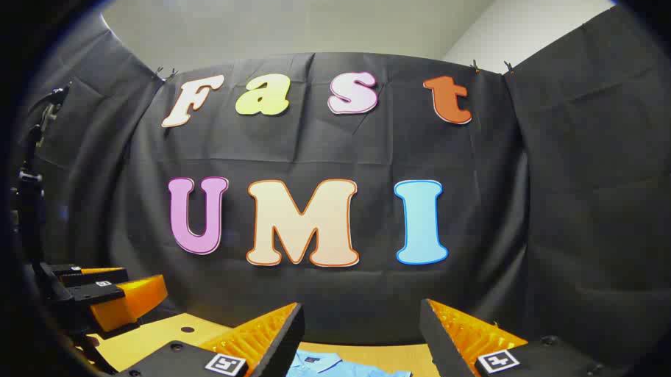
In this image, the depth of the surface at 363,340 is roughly 62.8 cm.
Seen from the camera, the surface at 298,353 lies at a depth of 56.0 cm.
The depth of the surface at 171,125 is 76.8 cm.
